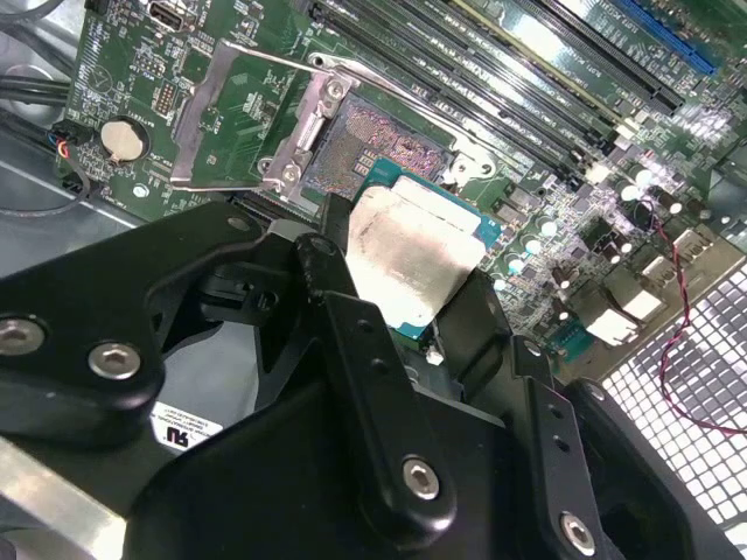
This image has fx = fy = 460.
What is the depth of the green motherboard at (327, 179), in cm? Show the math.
True span ~ 31.5 cm
Edges: (97, 179), (711, 179)
Apparent span = 711 - 97 = 614 px
Depth = focal length * true span / apparent span = 460 * 31.5 / 614 = 23.6 cm
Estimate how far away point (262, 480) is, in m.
0.06
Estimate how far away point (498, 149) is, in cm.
22.5
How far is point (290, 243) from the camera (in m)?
0.12
